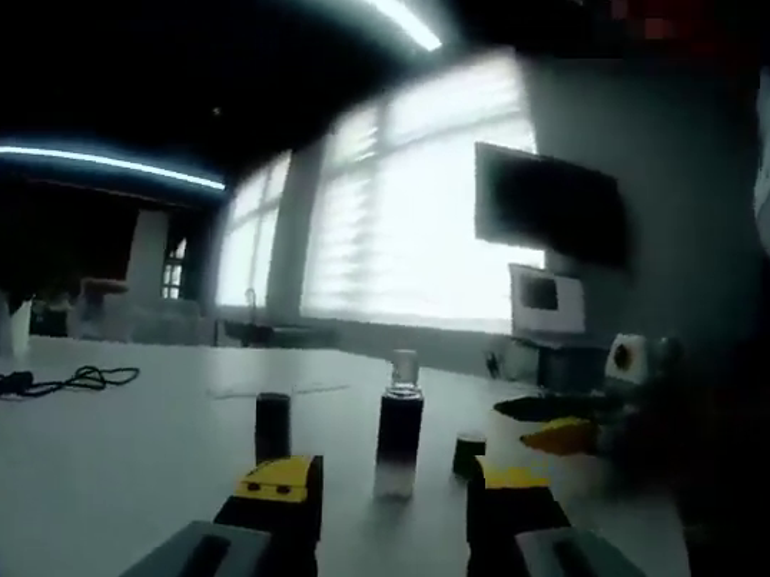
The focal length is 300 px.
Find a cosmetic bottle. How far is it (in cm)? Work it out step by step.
Location: (398, 444)
Edges: (379, 422), (419, 426)
Span in the image = √((419 − 379)² + (426 − 422)²) = 40 px
Actual span ≈ 2.9 cm
Depth = focal length × actual span / span in the image = 300 × 2.9 / 40 = 21.8 cm
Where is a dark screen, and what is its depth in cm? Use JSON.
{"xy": [550, 209], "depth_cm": 86.6}
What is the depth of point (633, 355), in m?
0.212
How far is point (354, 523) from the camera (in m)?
0.179
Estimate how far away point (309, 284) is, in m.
2.321
